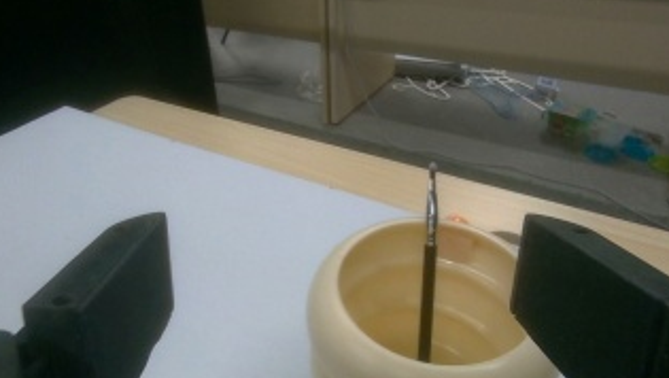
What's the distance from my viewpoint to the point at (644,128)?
roughly 190.5 cm

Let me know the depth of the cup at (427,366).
roughly 16.1 cm

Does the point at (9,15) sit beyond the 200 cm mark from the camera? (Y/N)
N

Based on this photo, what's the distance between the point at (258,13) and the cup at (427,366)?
roughly 188.4 cm

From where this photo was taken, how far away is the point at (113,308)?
roughly 6.3 cm

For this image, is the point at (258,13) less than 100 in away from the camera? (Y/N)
Y

